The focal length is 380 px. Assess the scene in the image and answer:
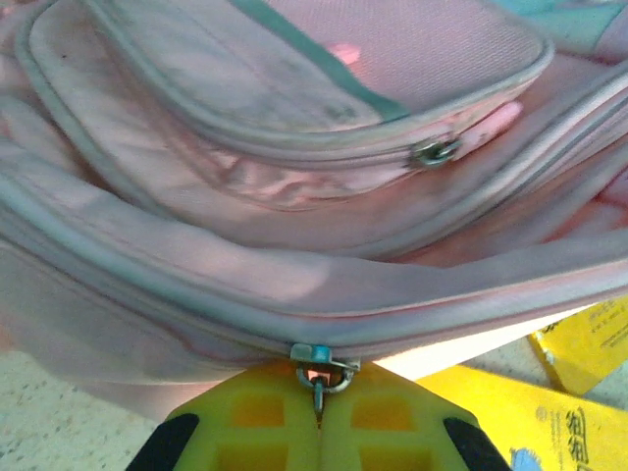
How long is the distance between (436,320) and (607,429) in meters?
0.29

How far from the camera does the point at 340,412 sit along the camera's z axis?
2.53 inches

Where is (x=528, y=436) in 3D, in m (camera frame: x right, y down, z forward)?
(0.143, 0.134, 0.251)

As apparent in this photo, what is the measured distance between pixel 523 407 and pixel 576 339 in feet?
0.28

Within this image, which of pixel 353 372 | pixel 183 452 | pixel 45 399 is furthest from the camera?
pixel 45 399

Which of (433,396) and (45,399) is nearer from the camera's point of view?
(433,396)

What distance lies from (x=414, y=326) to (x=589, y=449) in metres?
0.28

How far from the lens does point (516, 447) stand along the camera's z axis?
0.25 m

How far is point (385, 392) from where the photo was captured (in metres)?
0.07

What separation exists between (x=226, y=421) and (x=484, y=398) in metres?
0.24

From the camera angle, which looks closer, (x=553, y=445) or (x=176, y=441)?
(x=176, y=441)

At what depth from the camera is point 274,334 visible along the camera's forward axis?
0.276 feet

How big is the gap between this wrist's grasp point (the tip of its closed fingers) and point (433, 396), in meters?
0.03

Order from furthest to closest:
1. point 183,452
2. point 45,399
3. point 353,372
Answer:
point 45,399 > point 353,372 > point 183,452

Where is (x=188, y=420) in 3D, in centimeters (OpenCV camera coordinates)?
(-2.0, 3.0, 6.2)

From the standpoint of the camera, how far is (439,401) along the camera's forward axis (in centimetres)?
6.7

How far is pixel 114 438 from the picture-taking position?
0.618ft

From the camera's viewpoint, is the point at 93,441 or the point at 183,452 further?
the point at 93,441

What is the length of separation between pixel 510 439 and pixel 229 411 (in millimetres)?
253

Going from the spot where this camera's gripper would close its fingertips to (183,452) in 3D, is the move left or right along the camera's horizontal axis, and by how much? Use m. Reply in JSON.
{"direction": "left", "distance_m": 0.020}

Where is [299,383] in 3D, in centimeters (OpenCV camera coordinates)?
(-0.3, 2.9, 7.4)

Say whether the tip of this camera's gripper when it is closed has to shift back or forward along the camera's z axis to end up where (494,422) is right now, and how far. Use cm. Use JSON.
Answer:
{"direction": "forward", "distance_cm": 15.3}

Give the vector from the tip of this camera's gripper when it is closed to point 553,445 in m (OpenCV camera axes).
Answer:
(0.161, 0.108, 0.162)

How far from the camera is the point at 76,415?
186 millimetres

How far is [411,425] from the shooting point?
61 mm

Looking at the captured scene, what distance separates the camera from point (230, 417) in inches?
2.49
